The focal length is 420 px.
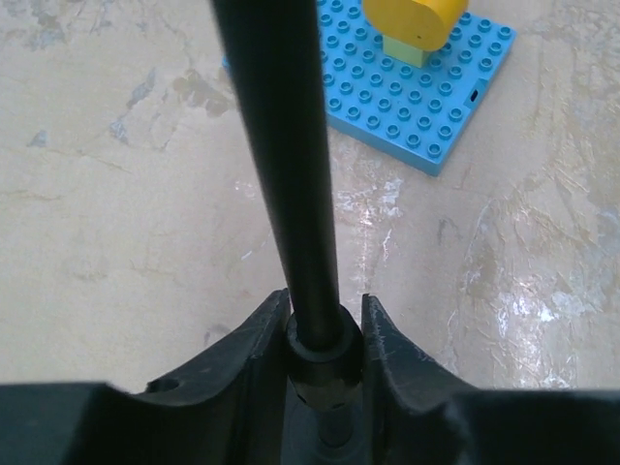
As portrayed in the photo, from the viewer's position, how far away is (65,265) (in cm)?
32.4

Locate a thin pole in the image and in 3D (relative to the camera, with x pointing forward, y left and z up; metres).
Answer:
[281,145], at (0.065, 0.004, 0.013)

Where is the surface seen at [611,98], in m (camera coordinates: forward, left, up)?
(0.286, -0.223, 0.099)

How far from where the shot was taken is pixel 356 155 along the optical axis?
12.17 inches

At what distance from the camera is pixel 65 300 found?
31.4 cm

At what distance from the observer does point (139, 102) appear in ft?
1.189

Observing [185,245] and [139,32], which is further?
[139,32]

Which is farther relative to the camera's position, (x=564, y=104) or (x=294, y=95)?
(x=564, y=104)

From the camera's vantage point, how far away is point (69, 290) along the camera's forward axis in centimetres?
31.7

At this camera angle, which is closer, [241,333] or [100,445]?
[100,445]

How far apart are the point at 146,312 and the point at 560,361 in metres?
0.273

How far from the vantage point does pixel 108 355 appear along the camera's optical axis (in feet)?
0.967

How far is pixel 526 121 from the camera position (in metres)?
0.292

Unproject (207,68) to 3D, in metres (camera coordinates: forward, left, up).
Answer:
(0.362, 0.085, 0.139)

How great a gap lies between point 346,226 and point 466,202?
0.280ft

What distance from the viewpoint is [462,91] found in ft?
0.951

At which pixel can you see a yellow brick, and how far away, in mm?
(414, 19), 265 mm

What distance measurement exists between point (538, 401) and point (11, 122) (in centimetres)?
45.6

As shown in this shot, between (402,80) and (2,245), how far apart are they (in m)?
0.330
